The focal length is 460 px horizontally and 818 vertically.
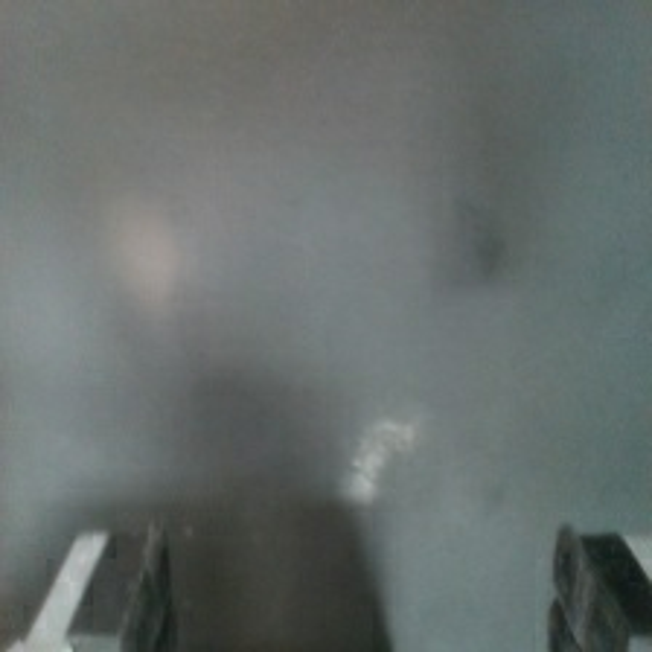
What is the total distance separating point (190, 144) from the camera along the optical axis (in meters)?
0.088

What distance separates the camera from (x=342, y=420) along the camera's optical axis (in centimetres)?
10.7

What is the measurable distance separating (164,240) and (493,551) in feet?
0.310

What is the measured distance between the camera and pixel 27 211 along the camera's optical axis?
0.086 meters

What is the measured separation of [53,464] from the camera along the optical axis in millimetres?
99

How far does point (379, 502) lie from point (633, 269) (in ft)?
0.222

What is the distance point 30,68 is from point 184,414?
1.84 inches

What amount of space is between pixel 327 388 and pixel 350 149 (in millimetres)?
31

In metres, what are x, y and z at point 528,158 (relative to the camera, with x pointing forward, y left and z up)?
(0.098, -0.042, 0.019)

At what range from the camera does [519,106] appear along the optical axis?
0.095m

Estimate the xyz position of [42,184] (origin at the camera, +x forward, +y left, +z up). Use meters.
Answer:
(0.086, 0.054, 0.014)

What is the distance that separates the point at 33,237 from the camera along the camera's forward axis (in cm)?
8.8

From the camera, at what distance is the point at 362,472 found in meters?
0.112

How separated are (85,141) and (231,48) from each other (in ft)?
0.093

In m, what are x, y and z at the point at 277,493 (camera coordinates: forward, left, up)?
(0.110, 0.013, -0.023)

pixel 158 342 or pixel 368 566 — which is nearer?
pixel 158 342

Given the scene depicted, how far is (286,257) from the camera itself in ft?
0.314

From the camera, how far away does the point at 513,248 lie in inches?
4.06

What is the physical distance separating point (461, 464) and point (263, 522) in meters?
0.050
